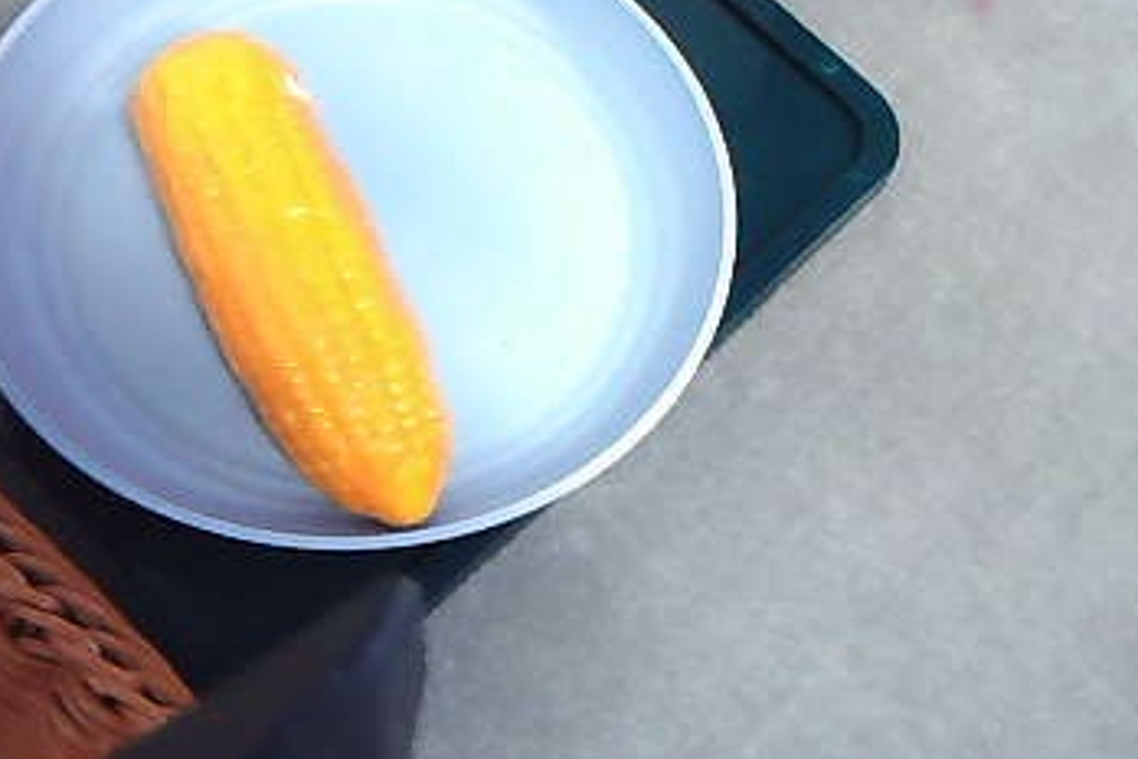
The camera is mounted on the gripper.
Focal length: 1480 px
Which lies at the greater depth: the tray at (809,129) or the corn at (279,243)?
The tray
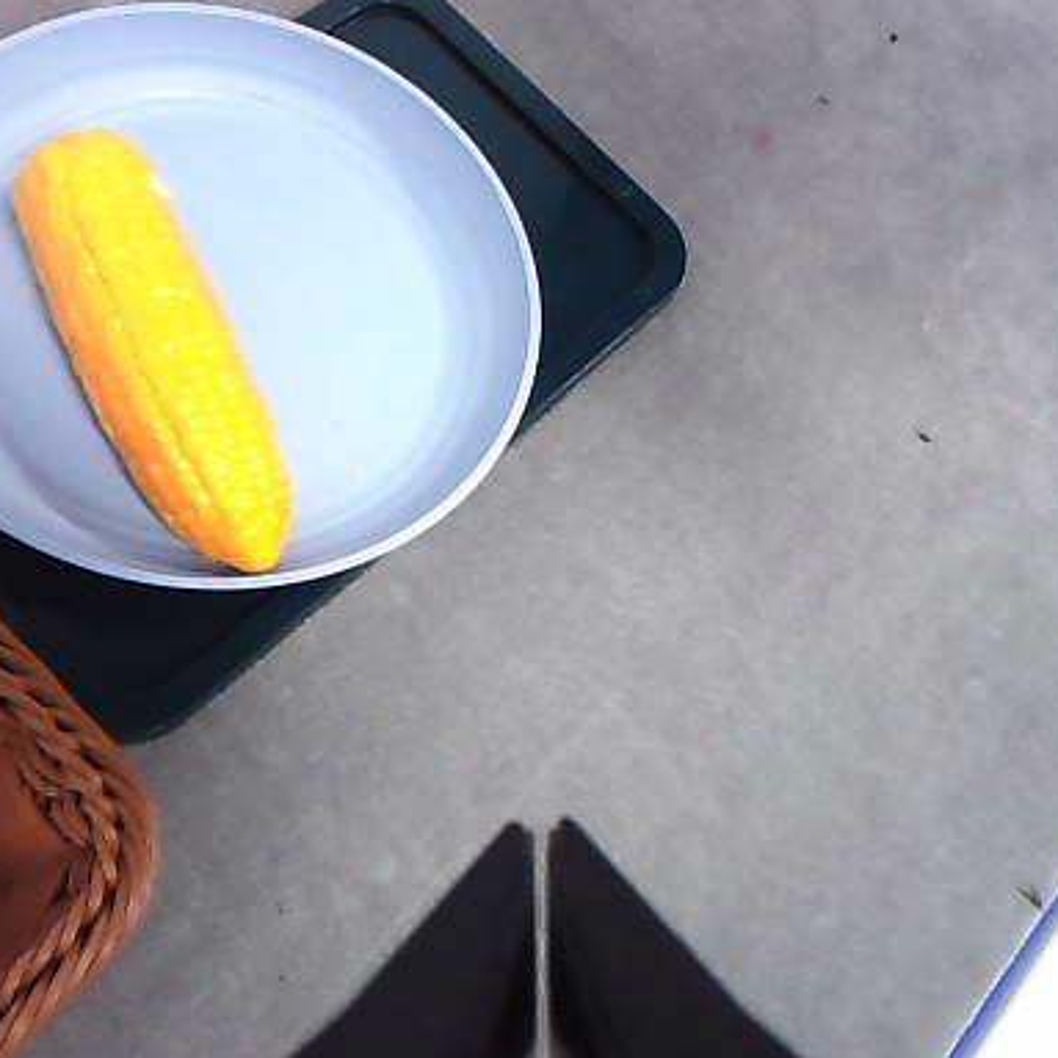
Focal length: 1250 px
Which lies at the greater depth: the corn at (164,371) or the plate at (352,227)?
The plate
